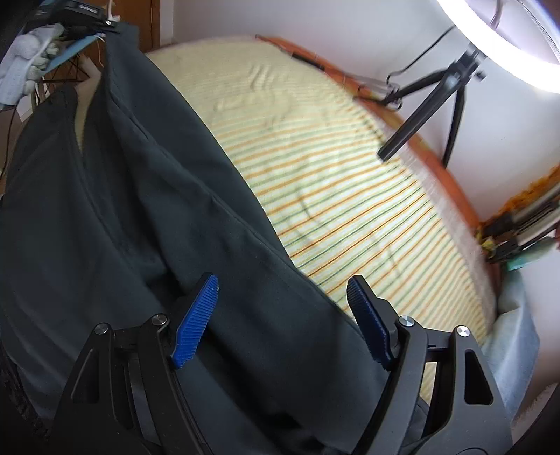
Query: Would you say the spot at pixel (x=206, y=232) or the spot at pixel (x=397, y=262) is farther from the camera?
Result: the spot at pixel (x=397, y=262)
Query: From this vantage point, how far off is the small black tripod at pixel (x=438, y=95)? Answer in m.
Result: 0.178 m
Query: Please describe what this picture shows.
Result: The picture shows a pair of black gripper fingers with blue parts above a dark grey cloth spread partly over a pale yellow striped covering, with black stand legs and a curved white object at the upper right.
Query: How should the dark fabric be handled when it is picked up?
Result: It should be grasped gently by an edge or corner and lifted slowly so that it does not bunch up or snag.
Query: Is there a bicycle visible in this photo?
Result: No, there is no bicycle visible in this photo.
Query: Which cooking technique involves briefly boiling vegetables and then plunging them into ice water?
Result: Blanching
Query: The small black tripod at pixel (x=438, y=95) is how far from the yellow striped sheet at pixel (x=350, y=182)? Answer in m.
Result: 0.172 m
